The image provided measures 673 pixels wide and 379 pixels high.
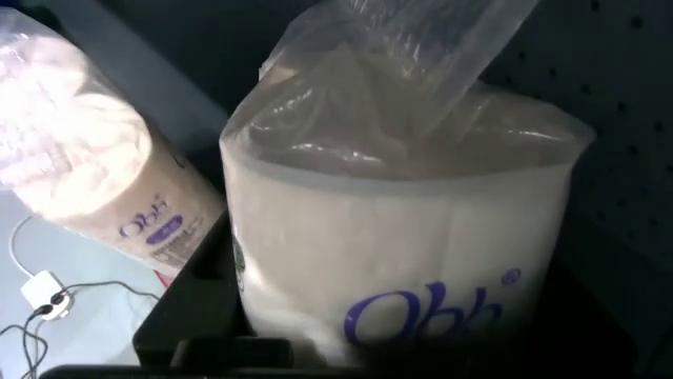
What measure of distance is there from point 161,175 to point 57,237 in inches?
61.38

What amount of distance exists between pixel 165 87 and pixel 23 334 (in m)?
1.326

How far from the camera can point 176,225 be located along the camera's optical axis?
0.219m

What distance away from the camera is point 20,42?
0.725 feet

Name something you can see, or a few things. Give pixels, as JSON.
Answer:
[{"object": "pack", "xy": [405, 242]}]

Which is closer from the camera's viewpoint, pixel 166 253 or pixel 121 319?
pixel 166 253

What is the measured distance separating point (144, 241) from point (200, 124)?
0.721 ft

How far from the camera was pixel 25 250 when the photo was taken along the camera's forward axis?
1379 millimetres

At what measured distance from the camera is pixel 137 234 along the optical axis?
0.662 feet

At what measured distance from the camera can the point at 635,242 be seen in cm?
28.7

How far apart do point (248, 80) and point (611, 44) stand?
13.84 inches

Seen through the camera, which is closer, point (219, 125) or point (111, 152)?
point (111, 152)

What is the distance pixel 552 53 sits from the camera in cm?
24.4

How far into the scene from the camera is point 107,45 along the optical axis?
48.8 centimetres

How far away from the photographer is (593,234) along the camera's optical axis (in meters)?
0.307

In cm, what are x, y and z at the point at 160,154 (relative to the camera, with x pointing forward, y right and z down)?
(19.7, -9.7, -2.1)

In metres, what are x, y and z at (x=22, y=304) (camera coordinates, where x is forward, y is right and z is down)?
(1.262, -1.118, 0.410)

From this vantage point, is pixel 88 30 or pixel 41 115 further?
pixel 88 30
